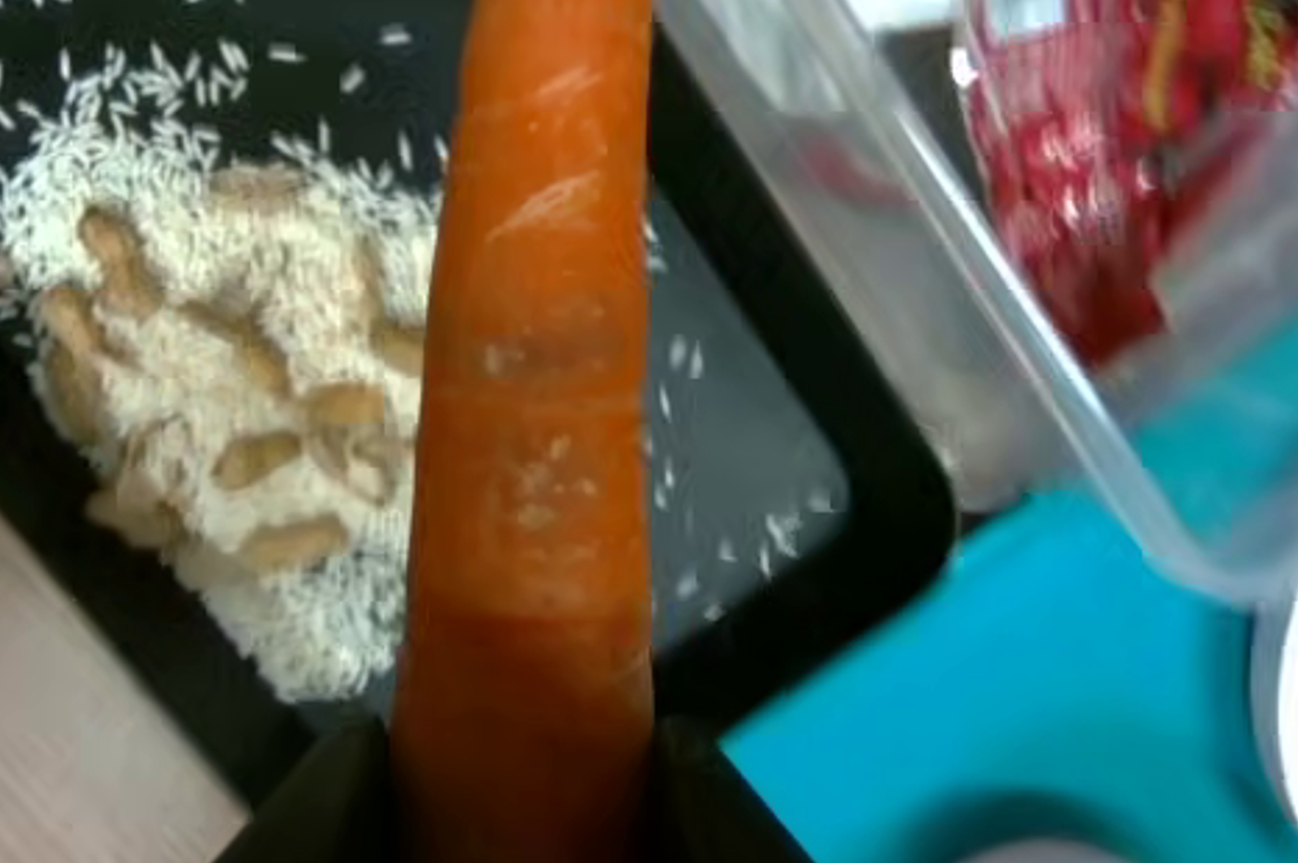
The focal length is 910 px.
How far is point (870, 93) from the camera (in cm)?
23.6
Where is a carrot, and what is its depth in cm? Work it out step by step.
Position in the image: (527, 694)
Edges: (421, 434), (642, 434)
Size in the image = 642 − 421 = 221 px
Actual size ≈ 2.1 cm
Depth = focal length × actual size / size in the image = 910 × 2.1 / 221 = 8.6 cm
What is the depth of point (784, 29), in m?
0.23
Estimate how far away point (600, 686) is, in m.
0.08
